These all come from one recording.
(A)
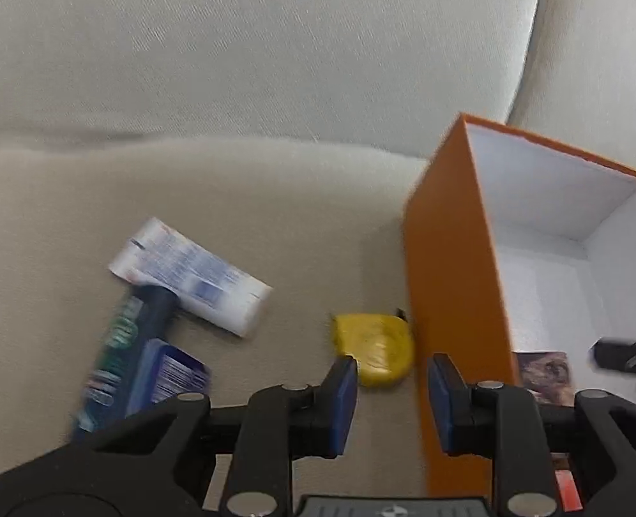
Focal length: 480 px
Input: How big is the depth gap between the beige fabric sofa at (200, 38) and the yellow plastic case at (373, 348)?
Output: 95 mm
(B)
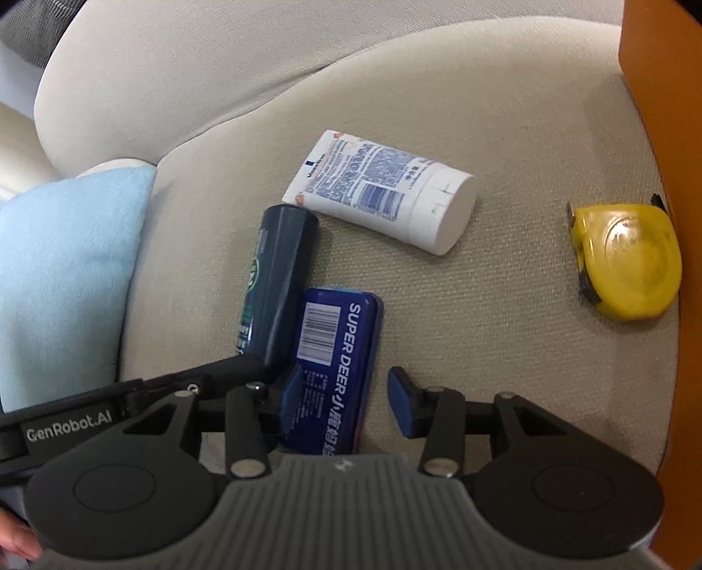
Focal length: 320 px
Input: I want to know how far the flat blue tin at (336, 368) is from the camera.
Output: 147 mm
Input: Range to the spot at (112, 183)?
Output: 246 mm
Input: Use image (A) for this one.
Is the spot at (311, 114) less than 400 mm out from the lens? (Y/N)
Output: N
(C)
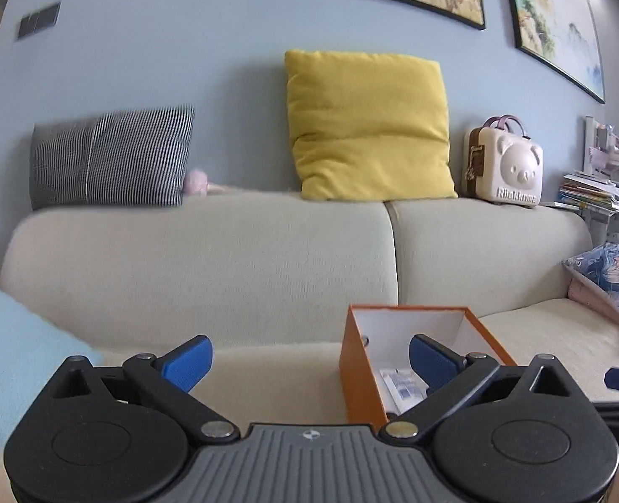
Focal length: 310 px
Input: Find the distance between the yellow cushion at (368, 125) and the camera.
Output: 702 mm
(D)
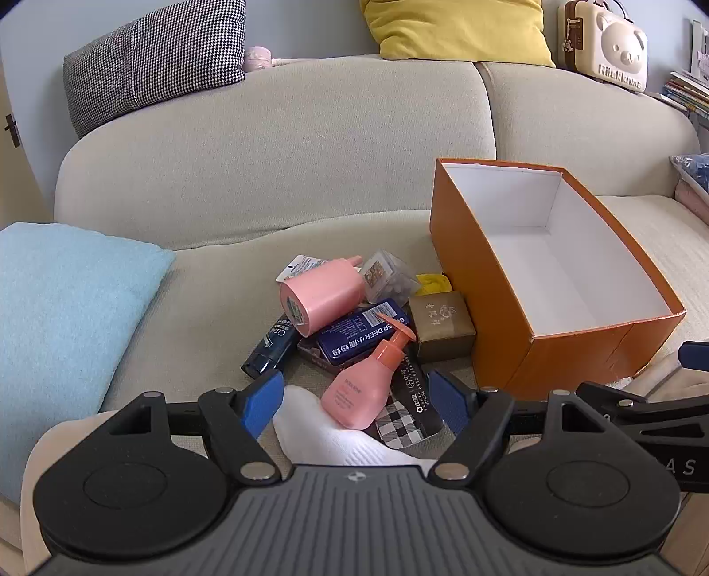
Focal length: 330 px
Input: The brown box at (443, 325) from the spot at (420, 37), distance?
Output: 548 mm
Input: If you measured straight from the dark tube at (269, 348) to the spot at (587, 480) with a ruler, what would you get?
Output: 300 mm
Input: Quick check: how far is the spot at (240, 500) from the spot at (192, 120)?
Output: 609 mm
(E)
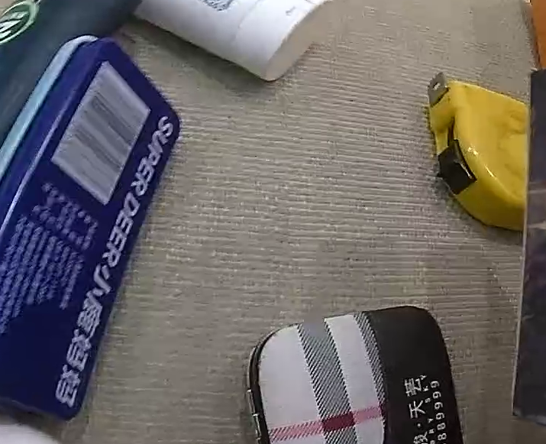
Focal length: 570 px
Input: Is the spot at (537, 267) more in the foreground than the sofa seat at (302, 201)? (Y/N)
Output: Y
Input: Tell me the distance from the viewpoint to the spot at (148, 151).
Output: 140 mm
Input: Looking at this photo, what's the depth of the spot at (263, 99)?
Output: 173 mm
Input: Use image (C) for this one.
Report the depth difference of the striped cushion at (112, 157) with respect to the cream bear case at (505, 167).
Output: -224 mm
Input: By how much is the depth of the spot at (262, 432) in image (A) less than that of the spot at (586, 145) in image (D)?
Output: 488 mm
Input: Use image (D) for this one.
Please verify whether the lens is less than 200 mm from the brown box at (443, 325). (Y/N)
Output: N
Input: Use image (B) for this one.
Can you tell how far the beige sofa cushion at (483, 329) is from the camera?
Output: 140 mm
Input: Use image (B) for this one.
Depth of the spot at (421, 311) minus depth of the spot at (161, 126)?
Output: -184 mm
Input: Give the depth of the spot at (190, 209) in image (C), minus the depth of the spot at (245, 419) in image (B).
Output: 542 mm
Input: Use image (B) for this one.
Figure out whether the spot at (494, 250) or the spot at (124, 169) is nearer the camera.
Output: the spot at (494, 250)
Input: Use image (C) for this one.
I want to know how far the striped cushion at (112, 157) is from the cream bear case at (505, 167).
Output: 1049 mm
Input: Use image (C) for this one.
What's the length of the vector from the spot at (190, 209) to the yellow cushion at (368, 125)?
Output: 453 mm
